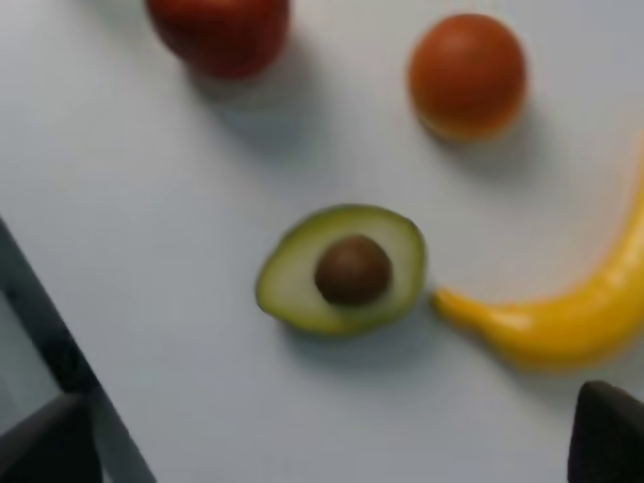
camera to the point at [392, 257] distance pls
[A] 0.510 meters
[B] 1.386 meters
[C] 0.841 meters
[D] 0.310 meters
D
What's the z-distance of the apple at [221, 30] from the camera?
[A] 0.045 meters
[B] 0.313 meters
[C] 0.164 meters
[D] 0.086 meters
B
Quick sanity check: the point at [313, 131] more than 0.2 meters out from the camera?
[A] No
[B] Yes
B
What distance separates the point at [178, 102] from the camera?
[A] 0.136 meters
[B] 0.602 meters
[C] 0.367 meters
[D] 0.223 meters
C
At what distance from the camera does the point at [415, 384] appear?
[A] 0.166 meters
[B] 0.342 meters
B
